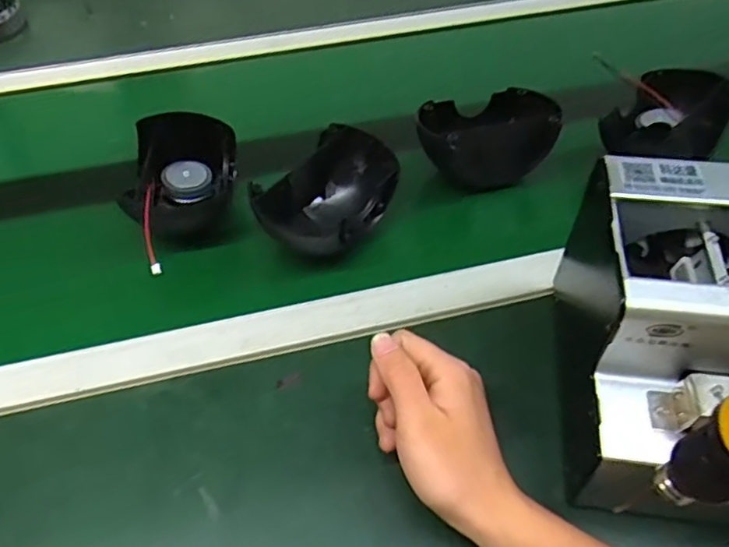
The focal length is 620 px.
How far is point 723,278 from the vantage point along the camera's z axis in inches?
14.14

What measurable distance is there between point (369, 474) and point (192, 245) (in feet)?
0.94

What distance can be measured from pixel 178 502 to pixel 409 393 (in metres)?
0.17

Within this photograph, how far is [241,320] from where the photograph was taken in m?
0.49

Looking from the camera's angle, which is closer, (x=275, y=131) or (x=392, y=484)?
(x=392, y=484)

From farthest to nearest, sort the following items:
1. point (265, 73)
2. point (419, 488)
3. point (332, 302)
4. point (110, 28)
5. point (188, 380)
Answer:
point (265, 73), point (110, 28), point (332, 302), point (188, 380), point (419, 488)

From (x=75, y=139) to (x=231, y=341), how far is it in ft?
2.56

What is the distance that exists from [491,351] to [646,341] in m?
0.14

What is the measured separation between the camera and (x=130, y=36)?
2.755 ft

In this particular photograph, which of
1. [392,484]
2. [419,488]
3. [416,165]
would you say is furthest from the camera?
[416,165]

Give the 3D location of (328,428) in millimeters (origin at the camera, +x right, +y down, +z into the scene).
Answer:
(-25, 109, 434)

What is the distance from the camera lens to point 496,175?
57.3 centimetres

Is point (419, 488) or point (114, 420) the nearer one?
point (419, 488)

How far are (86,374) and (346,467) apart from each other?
0.21 meters

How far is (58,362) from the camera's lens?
481 millimetres

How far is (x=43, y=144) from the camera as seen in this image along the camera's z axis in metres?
1.07

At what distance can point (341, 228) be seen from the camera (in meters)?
0.50

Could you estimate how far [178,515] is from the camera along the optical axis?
400 millimetres

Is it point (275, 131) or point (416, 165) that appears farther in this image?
point (275, 131)

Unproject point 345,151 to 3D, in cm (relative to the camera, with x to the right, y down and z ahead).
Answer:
(-1.7, -11.2, 56.5)

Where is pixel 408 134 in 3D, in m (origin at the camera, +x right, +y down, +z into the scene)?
(0.042, -0.133, 0.592)

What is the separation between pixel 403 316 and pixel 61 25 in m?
0.68

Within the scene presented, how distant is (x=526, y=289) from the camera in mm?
521
